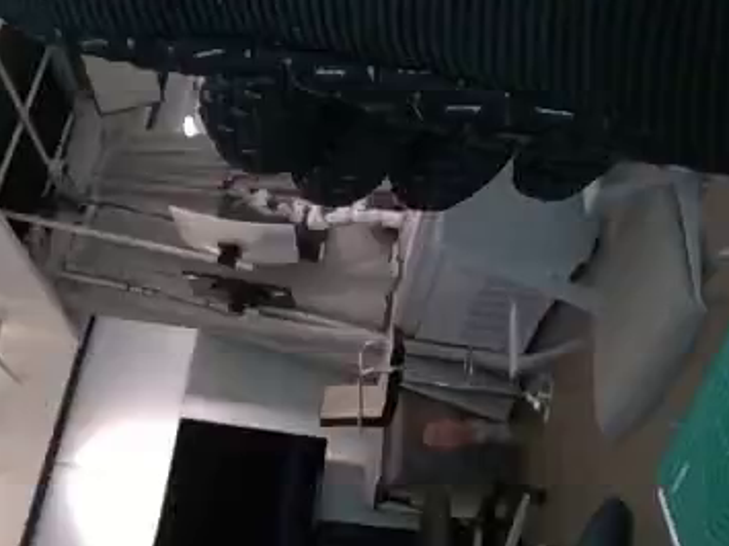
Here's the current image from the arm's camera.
In the actual world, the spot at (218, 62) is how far from the spot at (586, 111) (centimeters)? ~4.2 cm
Has the spot at (206, 35) got more than 4 cm of space between it and the camera? Yes
So how far away from us is the spot at (697, 122) in this picture (centimeters)? ~7.3 cm
